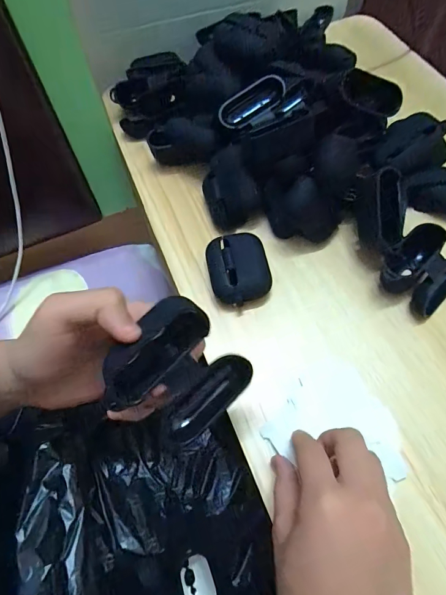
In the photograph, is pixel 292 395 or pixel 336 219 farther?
pixel 336 219

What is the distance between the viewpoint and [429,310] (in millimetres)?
305

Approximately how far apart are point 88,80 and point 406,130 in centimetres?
47.7

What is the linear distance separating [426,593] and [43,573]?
0.24 m

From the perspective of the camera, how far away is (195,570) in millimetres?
315

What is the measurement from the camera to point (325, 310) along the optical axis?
0.32 m

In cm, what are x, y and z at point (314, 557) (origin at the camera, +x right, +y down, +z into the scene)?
(4.2, 12.0, 16.6)

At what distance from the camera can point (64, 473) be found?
0.26m

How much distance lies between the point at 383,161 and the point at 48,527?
0.40 metres

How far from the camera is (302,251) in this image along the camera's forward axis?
1.120 feet

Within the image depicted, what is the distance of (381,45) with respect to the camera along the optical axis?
47.1cm

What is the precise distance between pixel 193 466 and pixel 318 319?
0.558 feet

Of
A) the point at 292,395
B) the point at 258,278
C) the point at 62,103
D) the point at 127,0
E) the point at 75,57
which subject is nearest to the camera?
the point at 292,395

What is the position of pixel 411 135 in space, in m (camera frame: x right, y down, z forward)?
(0.173, -0.148, 0.332)

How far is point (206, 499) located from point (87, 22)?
0.55 metres

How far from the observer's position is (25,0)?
1.342ft

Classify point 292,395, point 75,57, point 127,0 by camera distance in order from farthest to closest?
point 75,57 → point 127,0 → point 292,395

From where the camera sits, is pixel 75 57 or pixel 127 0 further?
pixel 75 57

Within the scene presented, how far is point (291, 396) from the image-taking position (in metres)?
0.28

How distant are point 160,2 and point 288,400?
48.7 centimetres

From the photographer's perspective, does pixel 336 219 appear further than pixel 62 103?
No

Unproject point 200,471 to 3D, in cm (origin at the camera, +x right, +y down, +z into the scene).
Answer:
(-2.0, 15.4, 32.1)

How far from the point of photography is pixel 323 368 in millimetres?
292
